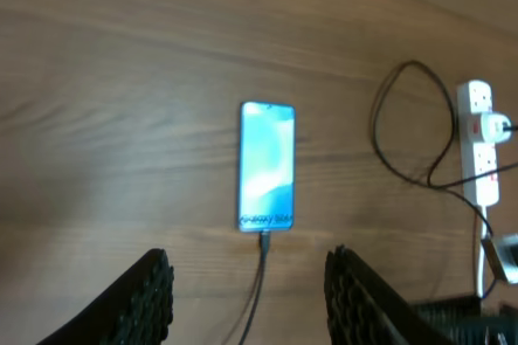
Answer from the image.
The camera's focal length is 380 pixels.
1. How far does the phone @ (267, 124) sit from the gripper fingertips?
386mm.
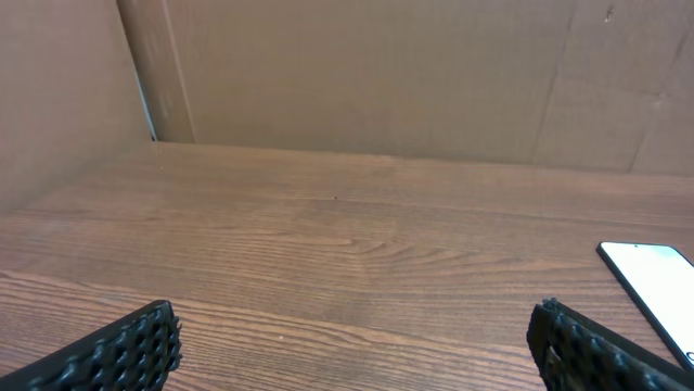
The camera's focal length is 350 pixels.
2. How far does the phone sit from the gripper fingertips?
384mm.
